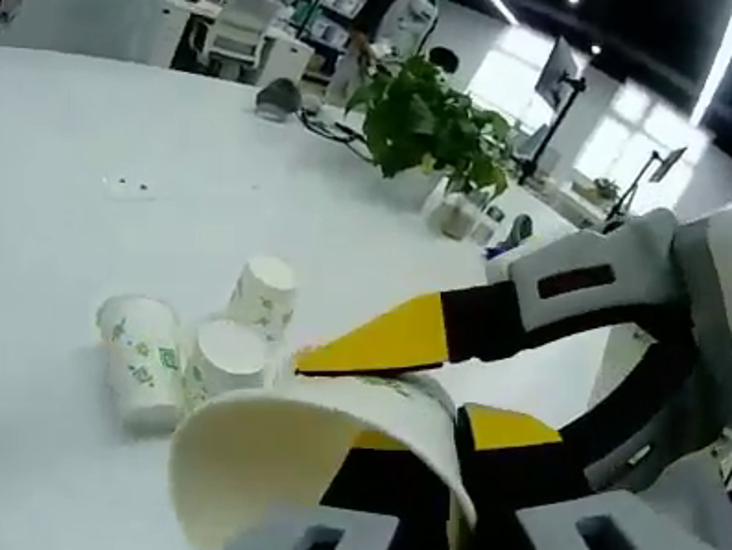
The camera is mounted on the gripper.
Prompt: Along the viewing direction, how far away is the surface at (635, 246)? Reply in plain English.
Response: Along the camera's viewing axis, the surface at (635, 246) is 4.3 inches out.

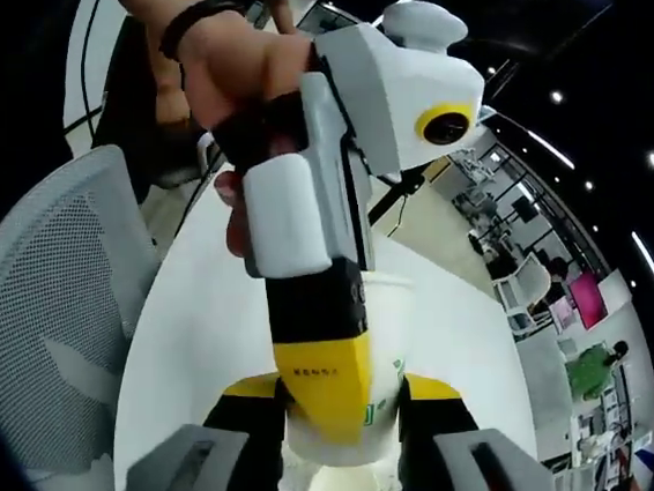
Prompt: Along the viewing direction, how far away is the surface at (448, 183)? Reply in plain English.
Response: Along the camera's viewing axis, the surface at (448, 183) is 165.4 inches out.

